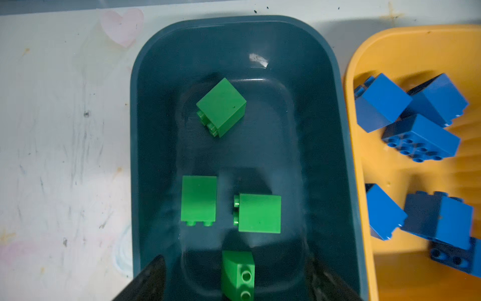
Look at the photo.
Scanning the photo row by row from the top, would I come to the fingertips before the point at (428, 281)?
Yes.
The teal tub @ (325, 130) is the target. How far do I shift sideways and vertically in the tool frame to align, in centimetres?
It's 8.2 centimetres right and 4.4 centimetres up.
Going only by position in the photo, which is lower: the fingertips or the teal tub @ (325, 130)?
The fingertips are lower in the photo.
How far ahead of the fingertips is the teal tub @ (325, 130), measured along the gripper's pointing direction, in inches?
3.2 inches or so.
